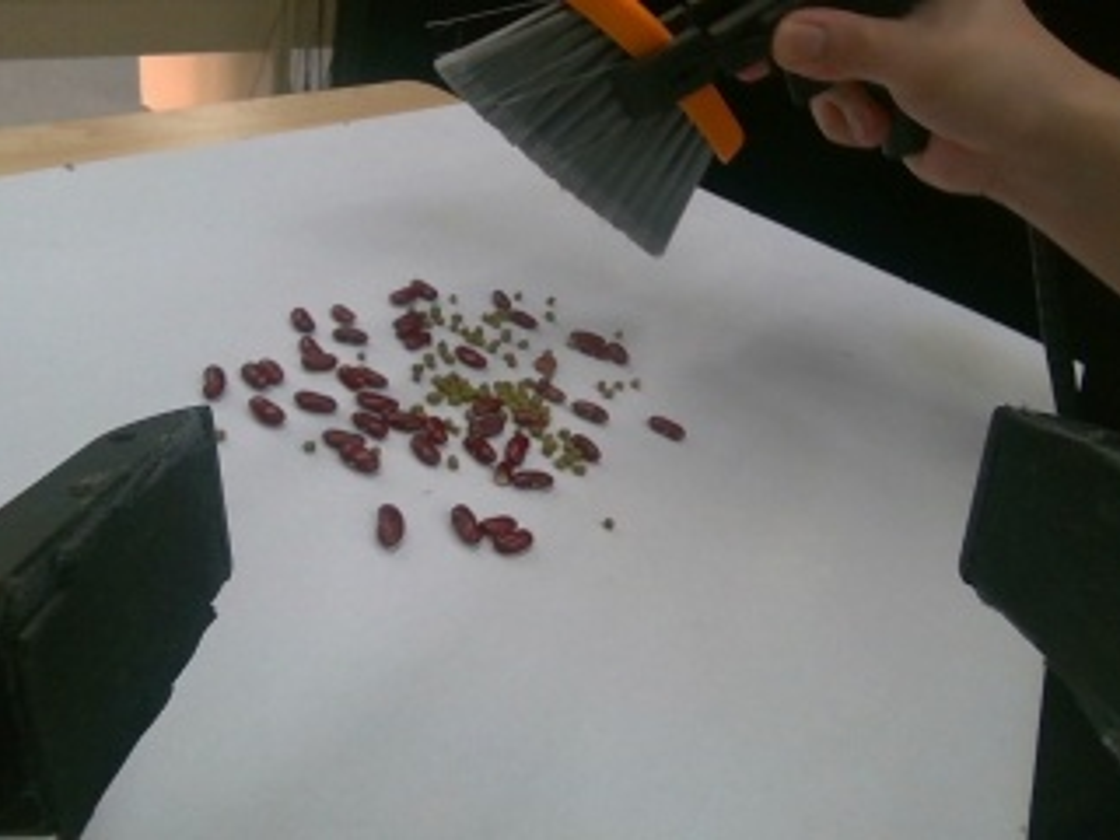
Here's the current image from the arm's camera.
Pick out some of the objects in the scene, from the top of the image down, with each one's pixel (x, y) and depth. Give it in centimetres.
dark red kidney bean: [215, 379]; 29.0 cm
dark red kidney bean: [519, 477]; 28.9 cm
dark red kidney bean: [463, 519]; 26.4 cm
dark red kidney bean: [390, 526]; 25.5 cm
dark red kidney bean: [516, 540]; 26.2 cm

